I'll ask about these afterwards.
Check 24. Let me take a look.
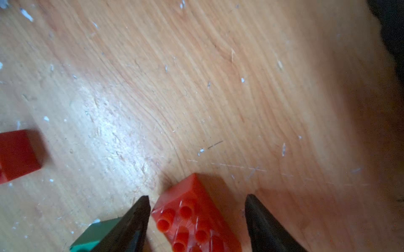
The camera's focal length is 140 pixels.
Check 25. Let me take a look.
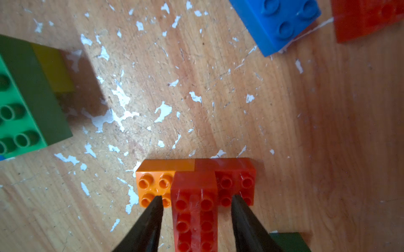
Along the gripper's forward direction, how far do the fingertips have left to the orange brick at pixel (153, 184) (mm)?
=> Around 19 mm
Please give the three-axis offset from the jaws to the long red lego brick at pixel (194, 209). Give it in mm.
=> Left by 3 mm, then down by 4 mm, then back by 1 mm
